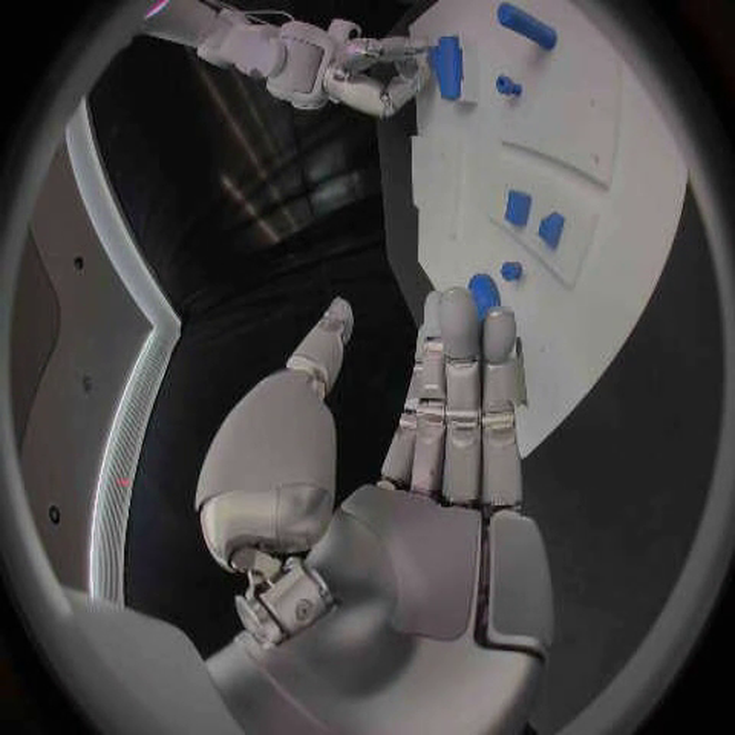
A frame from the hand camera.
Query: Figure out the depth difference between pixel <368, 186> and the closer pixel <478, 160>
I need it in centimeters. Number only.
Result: 72.7
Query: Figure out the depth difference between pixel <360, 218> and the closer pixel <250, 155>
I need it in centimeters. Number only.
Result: 32.3
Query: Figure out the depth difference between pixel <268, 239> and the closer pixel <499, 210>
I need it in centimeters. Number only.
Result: 88.8
